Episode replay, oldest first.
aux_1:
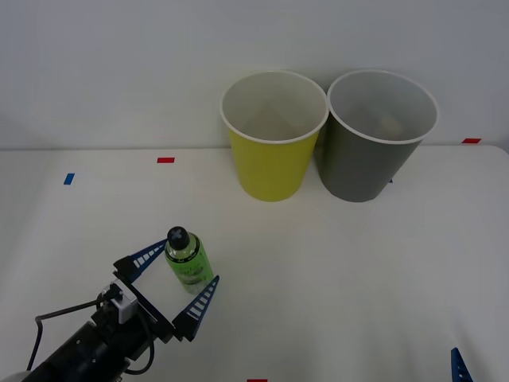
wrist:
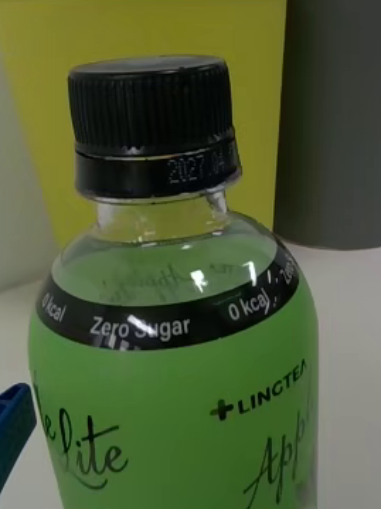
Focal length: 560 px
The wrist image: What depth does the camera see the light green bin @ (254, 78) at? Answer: About 13.4 inches.
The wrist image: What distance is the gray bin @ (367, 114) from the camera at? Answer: Approximately 17.3 inches.
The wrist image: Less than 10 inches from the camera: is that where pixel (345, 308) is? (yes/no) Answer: No
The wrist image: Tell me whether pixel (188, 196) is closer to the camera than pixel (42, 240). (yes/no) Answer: Yes
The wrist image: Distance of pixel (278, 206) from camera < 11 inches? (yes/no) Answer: No
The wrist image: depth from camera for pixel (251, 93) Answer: It's roughly 13.6 inches from the lens.
